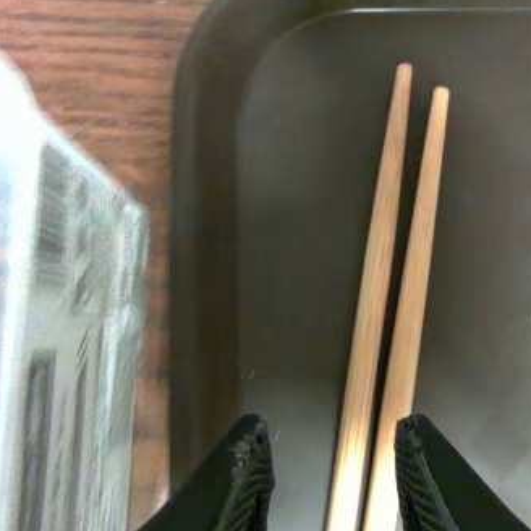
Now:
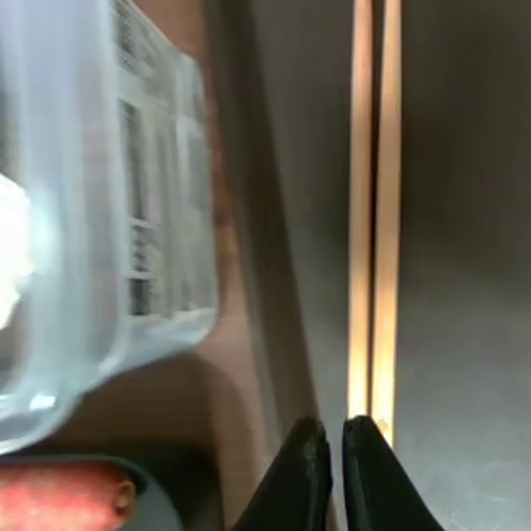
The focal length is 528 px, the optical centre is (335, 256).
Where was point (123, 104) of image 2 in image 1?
[32, 362]
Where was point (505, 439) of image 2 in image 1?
out of view
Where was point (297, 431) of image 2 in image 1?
on the gripper
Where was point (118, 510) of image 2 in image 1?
out of view
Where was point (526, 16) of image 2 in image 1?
out of view
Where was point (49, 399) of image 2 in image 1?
out of view
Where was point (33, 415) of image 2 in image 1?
out of view
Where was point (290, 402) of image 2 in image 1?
out of view
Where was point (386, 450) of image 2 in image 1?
on the gripper
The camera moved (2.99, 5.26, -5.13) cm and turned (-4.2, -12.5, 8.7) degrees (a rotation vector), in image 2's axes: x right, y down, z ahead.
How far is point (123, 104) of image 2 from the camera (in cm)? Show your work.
Match in image 1: (32, 362)
Lens distortion: small
Corrected for the turn = (32, 362) rotated by (4.2, 12.5, -8.7) degrees = (187, 347)
Disparity in y = 347 − 104 = 243 px
Pixels from centre = 347 − 256 = 91 px
Depth = (focal length × move down − pixels from centre × move ahead) / disparity = (528 × 5.26 − 91 × (-5.13)) / 243 = (2777.28 − (-466.83)) / 243 = 3244.11 / 243 = 13.4 cm
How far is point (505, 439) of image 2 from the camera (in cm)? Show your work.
Match in image 1: out of view, so can't triangulate
Depth ≈ 16.9 cm
